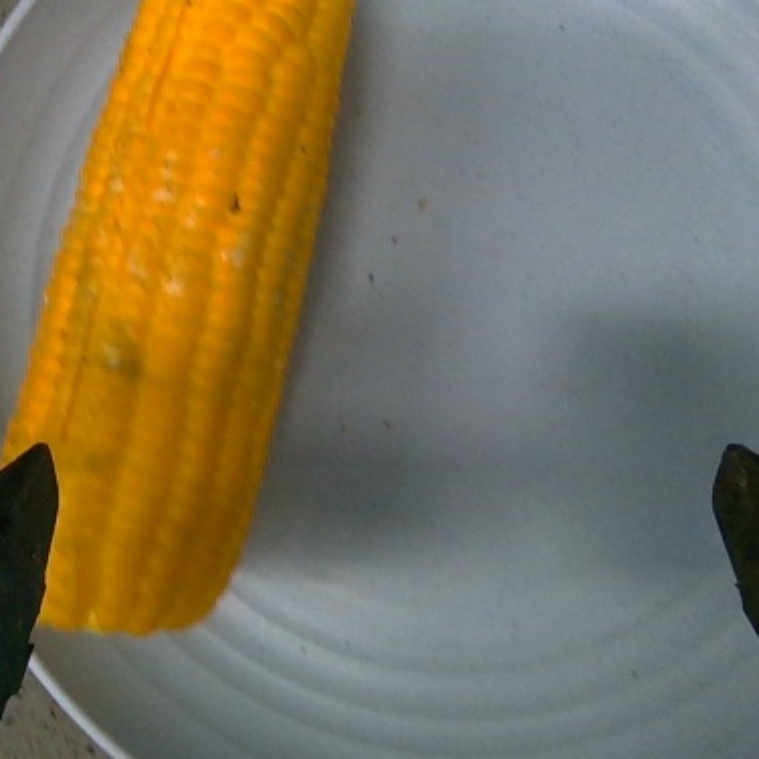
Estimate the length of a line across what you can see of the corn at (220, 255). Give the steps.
Physical size ≈ 4.7 cm
Edges: (69, 218), (306, 277)
Apparent size = √((306 − 69)² + (277 − 218)²) = 244 px
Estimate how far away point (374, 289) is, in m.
0.180
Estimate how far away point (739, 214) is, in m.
0.172
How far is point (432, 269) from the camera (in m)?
0.179
